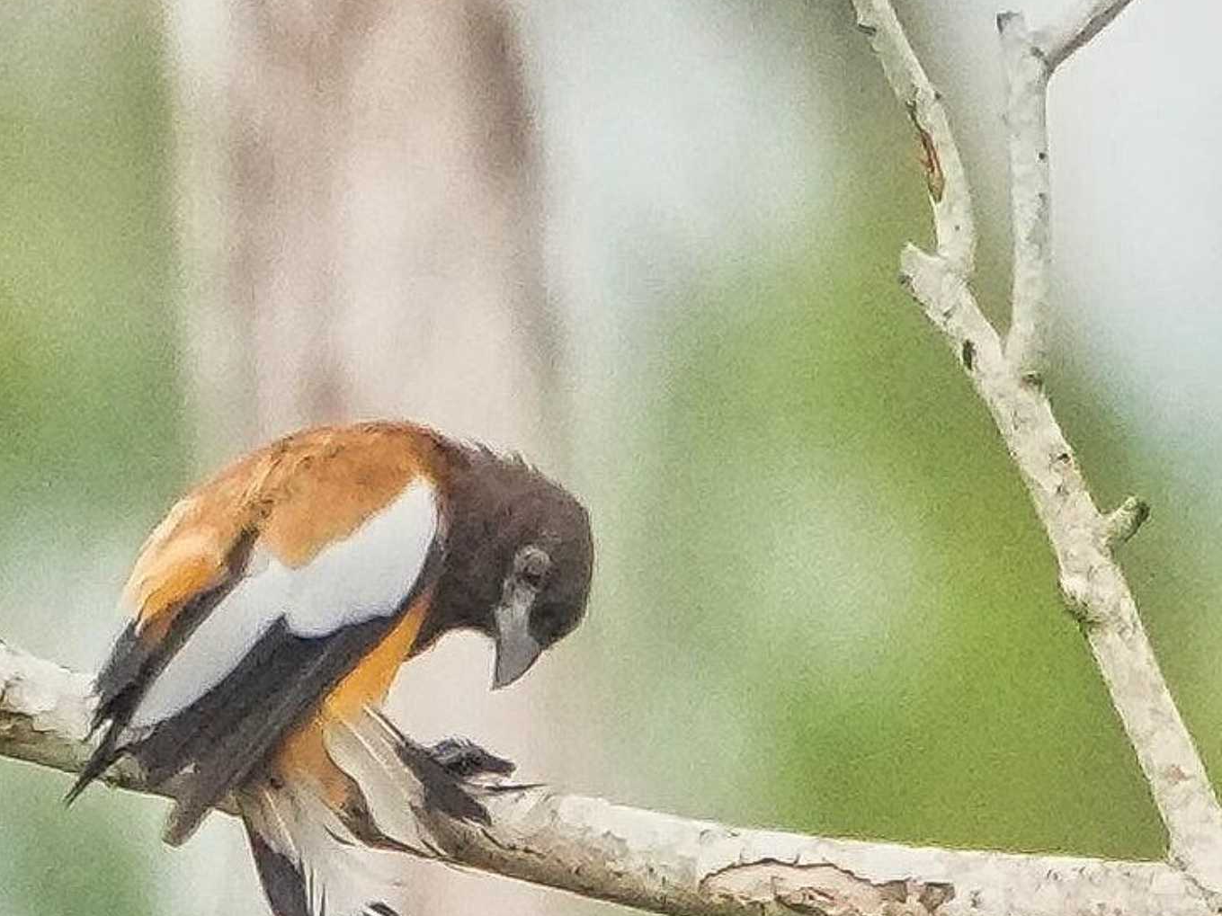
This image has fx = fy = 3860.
what is distance of point 854,508 to the camera -> 39.3 inches
How far is the bird located at 325,660 away from point 854,508? -> 7.6 inches
I'd like the distance from the camera to point 1074,335. -> 38.7 inches
Work out how far point 559,417 is from the camera's viewpoint. -> 38.3 inches
What's the z-distance of the bird from the camera? -> 34.2 inches
Estimate how far from the lens point 323,90 is. -> 38.5 inches
